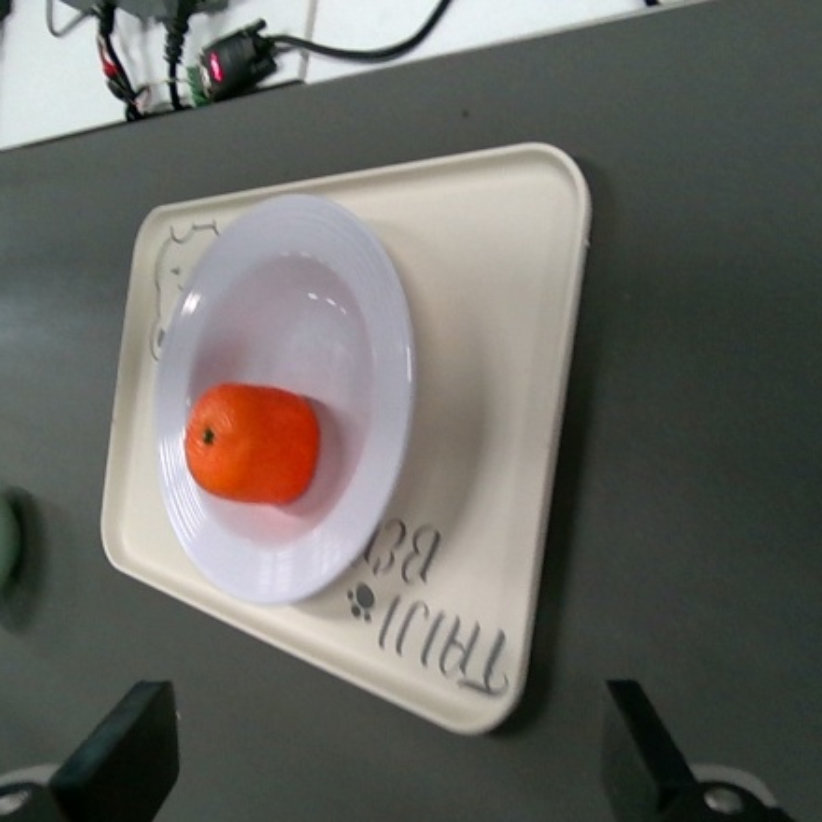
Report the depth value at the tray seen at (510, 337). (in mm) It's 332 millimeters away.
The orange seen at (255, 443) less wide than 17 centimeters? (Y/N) Y.
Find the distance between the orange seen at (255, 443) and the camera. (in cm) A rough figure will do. Estimated at 37 centimeters.
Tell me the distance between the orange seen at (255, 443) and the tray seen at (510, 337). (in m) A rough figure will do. Straight line: 0.14 meters.
